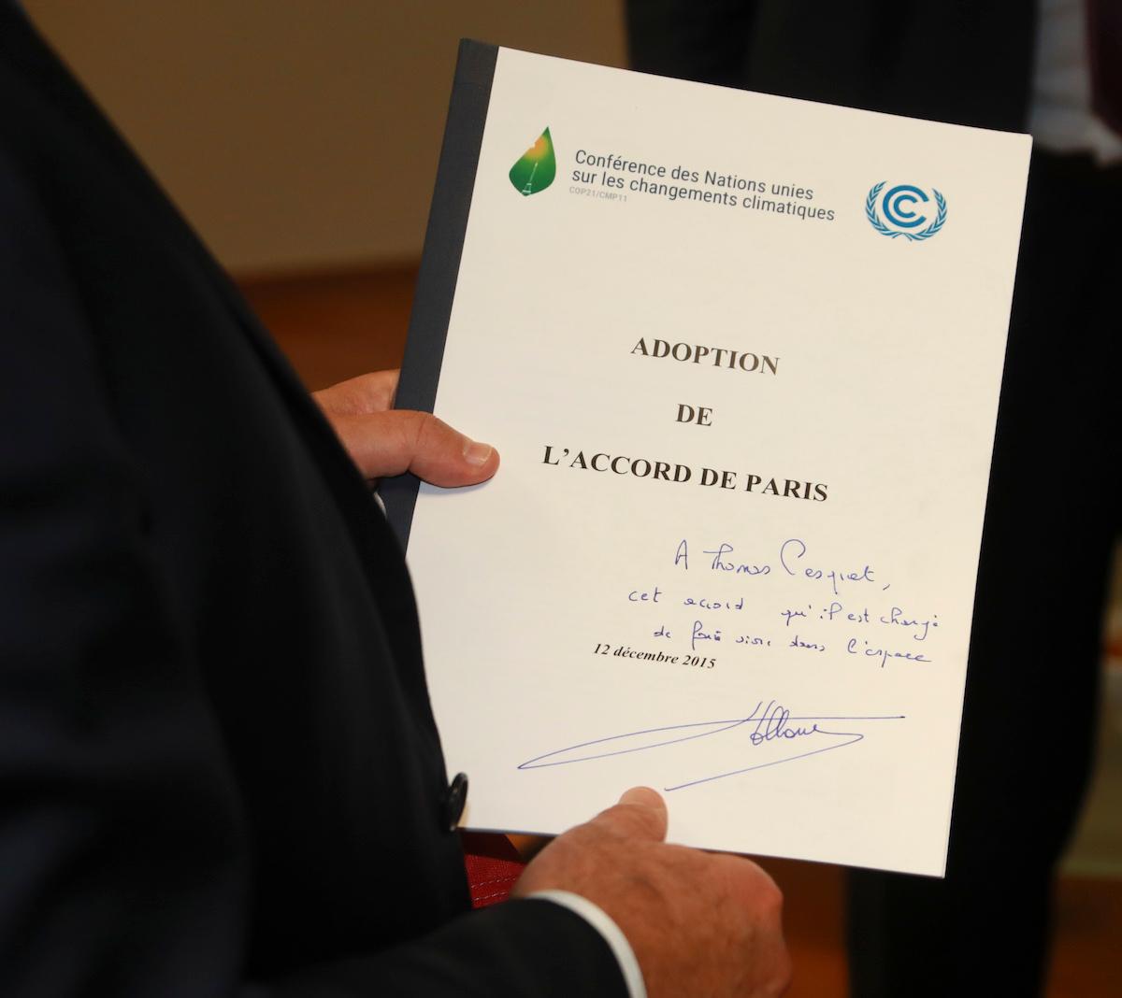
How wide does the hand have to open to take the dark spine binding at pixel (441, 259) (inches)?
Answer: Around 0.5 in
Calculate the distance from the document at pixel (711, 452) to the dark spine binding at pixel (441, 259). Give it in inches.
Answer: Around 4.8 in
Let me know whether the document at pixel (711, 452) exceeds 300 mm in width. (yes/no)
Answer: No
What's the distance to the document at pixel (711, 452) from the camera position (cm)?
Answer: Around 65.8 cm
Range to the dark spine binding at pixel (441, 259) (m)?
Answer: Around 0.660 m
